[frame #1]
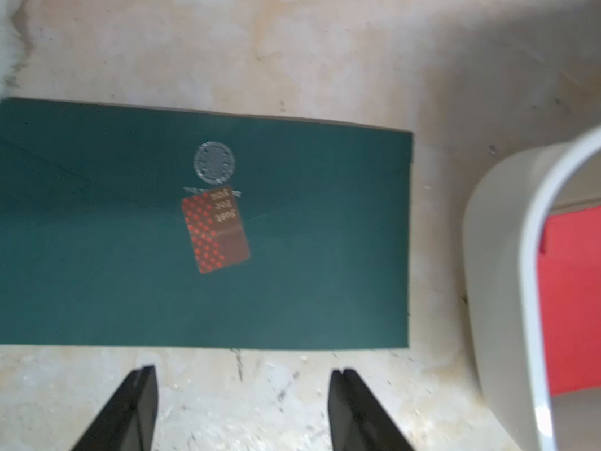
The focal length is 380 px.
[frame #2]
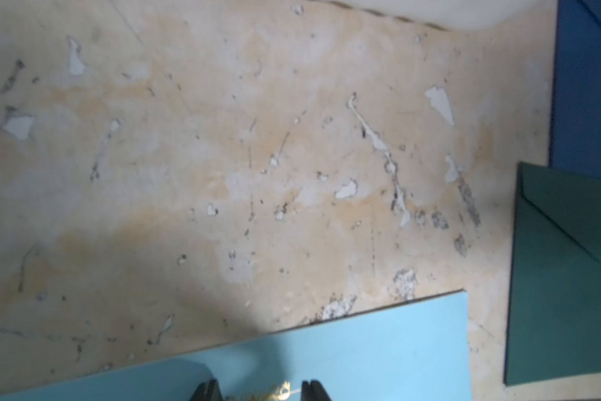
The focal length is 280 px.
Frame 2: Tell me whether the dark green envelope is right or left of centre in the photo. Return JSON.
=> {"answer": "right"}
